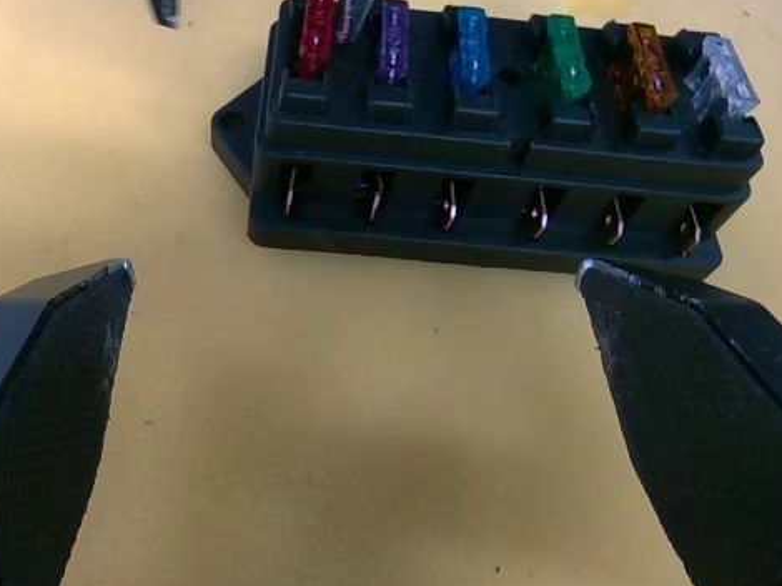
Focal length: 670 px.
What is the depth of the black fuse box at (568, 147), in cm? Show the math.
Physical span ≈ 11.4 cm
Opposite edges: (216, 112), (759, 166)
Span in the image = sqrt((759 - 216)^2 + (166 - 112)^2) = 546 px
Distance = focal length * physical span / span in the image = 670 * 11.4 / 546 = 14.0 cm
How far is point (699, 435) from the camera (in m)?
0.073
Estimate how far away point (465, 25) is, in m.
0.138
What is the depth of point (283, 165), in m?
0.135
